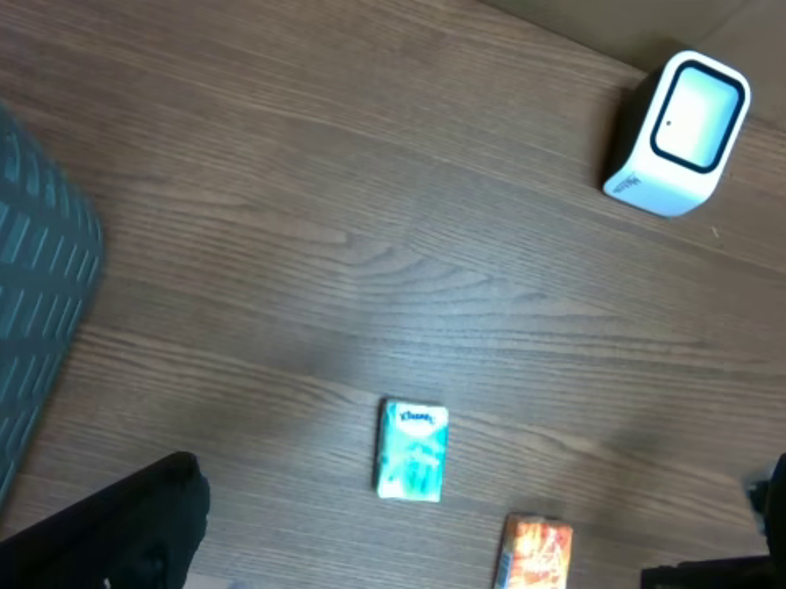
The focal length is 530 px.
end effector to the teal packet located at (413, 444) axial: 25.4 centimetres.
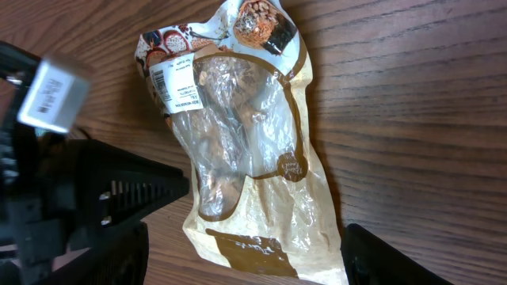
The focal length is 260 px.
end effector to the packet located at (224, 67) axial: 9.9 centimetres.
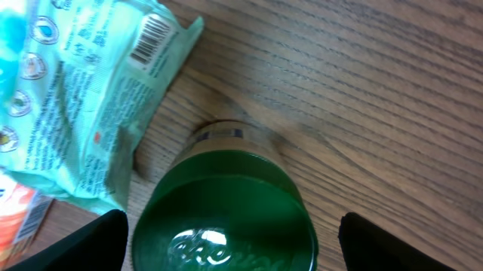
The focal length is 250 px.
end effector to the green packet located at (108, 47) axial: 5.8 centimetres.
